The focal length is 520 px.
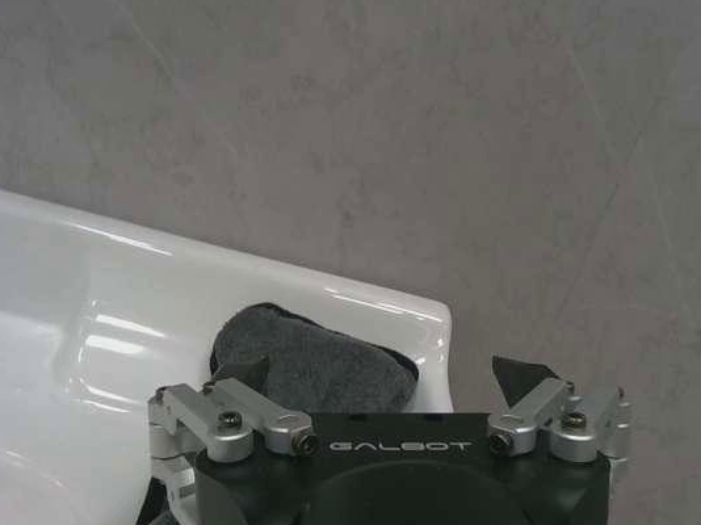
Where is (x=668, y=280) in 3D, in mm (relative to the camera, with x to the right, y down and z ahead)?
(214, 12, 340)

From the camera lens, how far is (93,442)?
255mm

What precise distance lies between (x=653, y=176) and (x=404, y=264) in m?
0.16

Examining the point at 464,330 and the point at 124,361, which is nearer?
the point at 124,361

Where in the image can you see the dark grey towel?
(319, 357)

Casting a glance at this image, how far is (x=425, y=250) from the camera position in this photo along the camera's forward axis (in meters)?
0.33

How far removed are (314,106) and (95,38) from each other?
0.13m

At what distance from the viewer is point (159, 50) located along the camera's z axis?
0.931ft

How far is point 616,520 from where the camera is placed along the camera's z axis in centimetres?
42.5

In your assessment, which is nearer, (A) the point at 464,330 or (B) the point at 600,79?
(B) the point at 600,79

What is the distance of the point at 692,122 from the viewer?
0.985ft

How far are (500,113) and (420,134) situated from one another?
4.8cm

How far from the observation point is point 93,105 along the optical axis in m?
0.29

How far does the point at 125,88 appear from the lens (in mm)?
292

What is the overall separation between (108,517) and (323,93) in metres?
0.24

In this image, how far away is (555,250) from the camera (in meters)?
0.33

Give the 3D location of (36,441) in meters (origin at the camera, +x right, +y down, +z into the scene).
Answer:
(-0.151, 0.086, 0.248)
